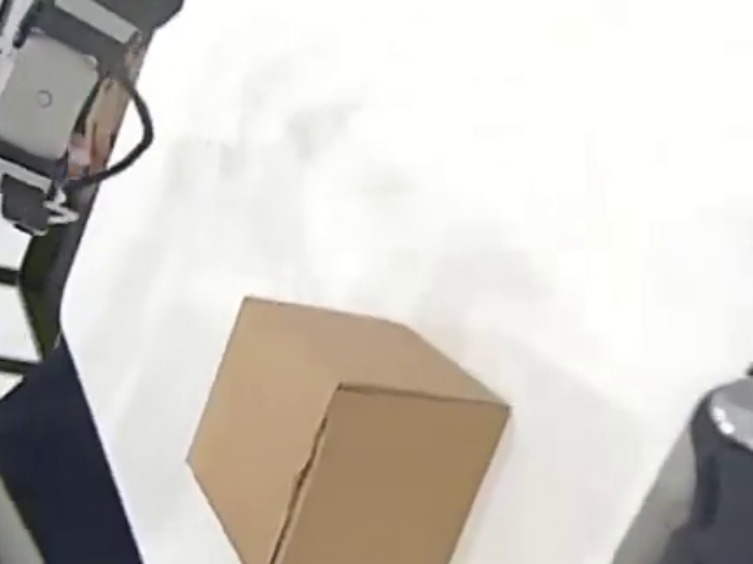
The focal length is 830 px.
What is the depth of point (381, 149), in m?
0.44
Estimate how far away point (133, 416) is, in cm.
60.6
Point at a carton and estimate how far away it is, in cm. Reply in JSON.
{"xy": [346, 475], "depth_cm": 29.3}
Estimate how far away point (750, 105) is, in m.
0.27
